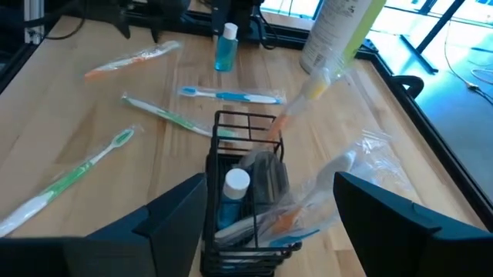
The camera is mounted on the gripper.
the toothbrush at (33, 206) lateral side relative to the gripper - Left
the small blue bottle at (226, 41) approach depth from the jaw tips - 385 millimeters
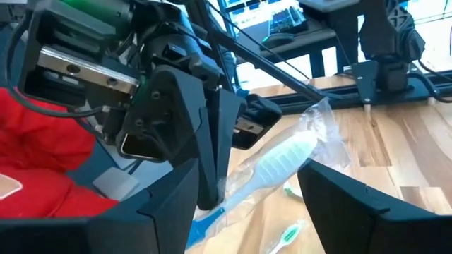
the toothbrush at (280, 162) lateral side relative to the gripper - Right
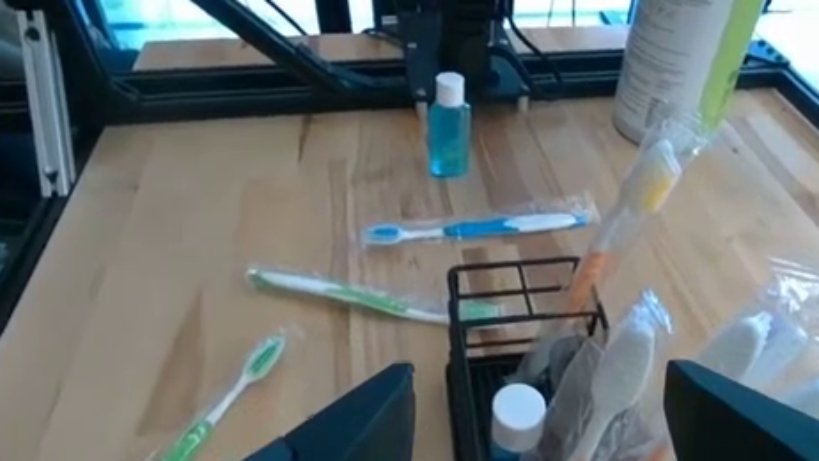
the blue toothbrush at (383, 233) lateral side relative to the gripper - Left
